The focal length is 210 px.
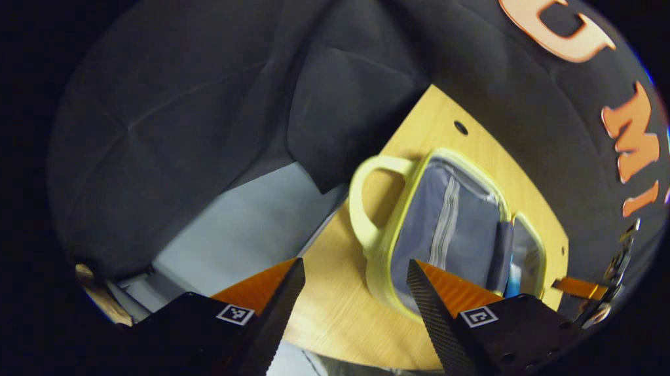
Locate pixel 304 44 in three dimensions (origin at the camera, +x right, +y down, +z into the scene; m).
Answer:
(-0.107, -0.490, 0.489)

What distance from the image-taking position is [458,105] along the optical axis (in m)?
0.562

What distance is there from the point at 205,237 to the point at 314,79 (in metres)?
0.947

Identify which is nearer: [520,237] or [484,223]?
[484,223]

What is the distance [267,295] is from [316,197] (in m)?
1.017

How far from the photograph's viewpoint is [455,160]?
327 mm

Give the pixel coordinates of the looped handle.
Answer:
(368, 205)

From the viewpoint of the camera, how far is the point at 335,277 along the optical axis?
228 mm

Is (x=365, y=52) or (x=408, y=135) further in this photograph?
(x=365, y=52)

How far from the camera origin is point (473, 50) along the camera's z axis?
35.2cm

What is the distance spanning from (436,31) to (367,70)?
0.277 metres

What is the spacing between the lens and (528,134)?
17.30 inches

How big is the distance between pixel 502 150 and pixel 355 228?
0.690 m

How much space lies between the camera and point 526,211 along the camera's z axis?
0.482 meters

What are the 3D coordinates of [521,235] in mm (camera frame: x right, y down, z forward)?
(476, 154, 372)

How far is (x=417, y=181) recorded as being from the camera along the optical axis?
0.797 ft

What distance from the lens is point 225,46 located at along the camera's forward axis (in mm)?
328

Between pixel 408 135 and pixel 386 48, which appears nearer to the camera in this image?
pixel 408 135
